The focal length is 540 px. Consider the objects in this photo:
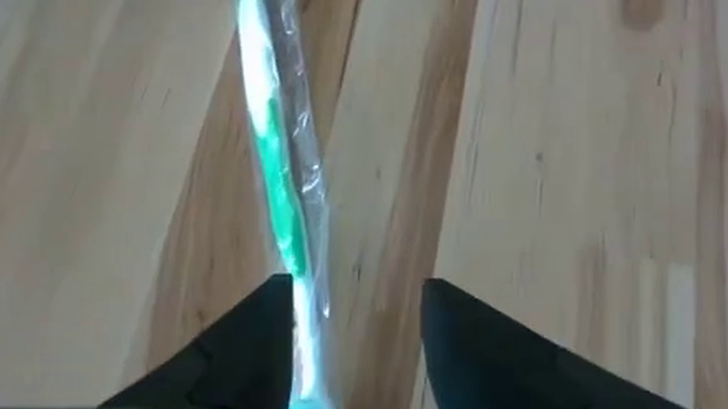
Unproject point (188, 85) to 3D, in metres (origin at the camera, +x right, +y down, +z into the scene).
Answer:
(-0.065, -0.044, 0.194)

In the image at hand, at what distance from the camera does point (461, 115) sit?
0.677 feet

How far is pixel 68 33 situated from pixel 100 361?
0.123 metres

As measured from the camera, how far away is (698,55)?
0.231 m

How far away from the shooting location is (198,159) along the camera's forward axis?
0.185 meters

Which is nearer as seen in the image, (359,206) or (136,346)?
(136,346)

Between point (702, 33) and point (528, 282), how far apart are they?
0.136 meters

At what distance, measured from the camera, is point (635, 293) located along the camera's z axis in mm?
192

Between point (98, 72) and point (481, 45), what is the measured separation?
0.147m

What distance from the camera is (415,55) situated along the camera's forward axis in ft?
0.697

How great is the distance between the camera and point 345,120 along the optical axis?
0.199 metres

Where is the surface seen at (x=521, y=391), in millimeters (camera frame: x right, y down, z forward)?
(19, 23, 67)

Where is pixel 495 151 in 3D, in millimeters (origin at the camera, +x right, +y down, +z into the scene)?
(47, -19, 203)

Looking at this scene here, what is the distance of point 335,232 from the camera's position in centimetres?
18.4

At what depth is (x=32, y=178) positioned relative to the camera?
0.571 ft

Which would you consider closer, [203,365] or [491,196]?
[203,365]

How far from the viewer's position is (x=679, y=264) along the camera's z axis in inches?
7.81

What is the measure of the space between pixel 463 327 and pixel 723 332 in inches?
6.04

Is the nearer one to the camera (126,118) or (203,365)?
(203,365)

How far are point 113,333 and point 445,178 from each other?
0.124 metres

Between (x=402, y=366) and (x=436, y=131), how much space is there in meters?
0.085

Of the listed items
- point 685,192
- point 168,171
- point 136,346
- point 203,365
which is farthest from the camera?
point 685,192

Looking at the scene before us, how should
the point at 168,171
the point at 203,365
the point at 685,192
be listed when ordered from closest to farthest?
the point at 203,365 < the point at 168,171 < the point at 685,192
